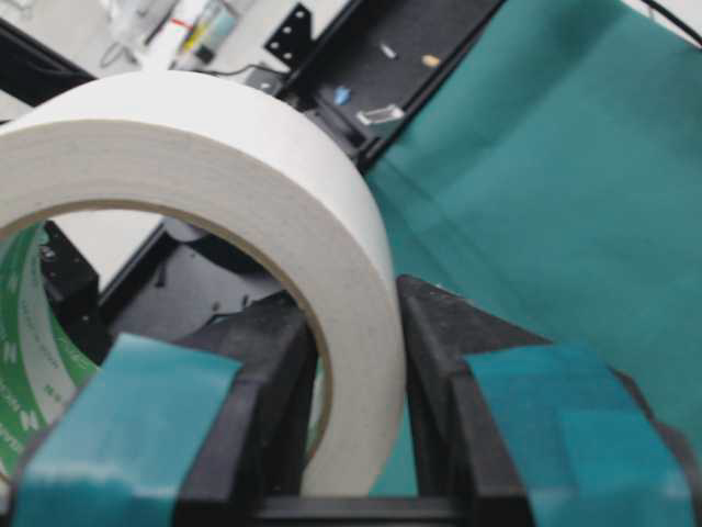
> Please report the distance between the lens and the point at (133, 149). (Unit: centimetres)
11 centimetres.
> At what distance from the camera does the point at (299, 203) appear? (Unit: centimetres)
11 centimetres.
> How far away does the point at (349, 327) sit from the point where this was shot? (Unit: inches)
5 inches.
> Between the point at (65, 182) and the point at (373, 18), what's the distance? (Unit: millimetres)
665 millimetres.
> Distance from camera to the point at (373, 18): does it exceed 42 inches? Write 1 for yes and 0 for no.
0
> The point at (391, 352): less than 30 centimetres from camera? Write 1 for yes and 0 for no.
1
